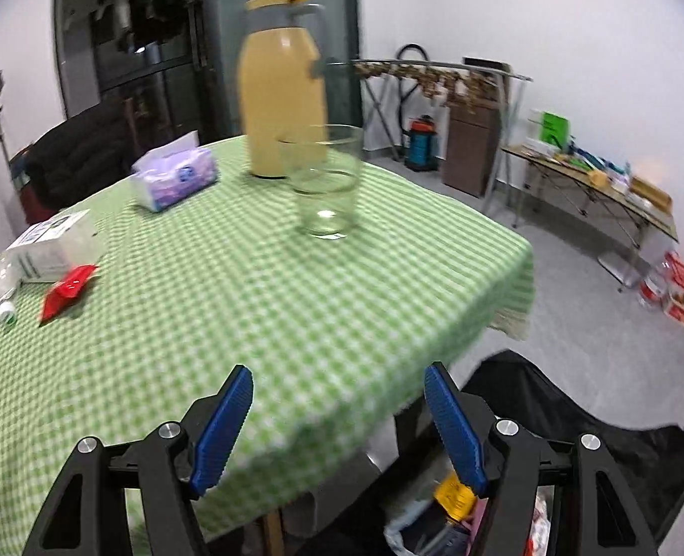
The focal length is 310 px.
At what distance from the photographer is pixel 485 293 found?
25.0 cm

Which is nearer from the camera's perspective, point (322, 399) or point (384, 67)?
point (322, 399)

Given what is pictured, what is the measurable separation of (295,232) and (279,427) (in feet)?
0.698

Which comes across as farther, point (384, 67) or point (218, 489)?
point (384, 67)

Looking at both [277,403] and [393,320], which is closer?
[277,403]

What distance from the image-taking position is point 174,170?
40.5 cm

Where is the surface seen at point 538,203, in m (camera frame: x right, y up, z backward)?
(1.432, 0.555, -1.880)

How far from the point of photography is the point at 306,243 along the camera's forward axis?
308 millimetres

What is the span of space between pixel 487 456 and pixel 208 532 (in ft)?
0.626

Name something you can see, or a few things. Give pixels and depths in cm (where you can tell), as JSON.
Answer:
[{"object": "open black bag", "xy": [649, 461]}, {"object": "glass", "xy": [327, 186]}, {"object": "yellow flask", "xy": [284, 101], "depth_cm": 39.5}]

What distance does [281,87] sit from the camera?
381mm

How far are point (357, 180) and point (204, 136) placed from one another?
11.896 ft

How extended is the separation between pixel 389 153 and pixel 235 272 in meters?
2.817

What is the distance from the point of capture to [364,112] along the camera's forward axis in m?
2.502

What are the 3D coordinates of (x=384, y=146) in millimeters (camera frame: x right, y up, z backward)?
(408, 1261, -2769)

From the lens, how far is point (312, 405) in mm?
175

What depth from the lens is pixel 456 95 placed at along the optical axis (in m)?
1.550

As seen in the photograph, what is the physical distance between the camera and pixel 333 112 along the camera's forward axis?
236.4 centimetres
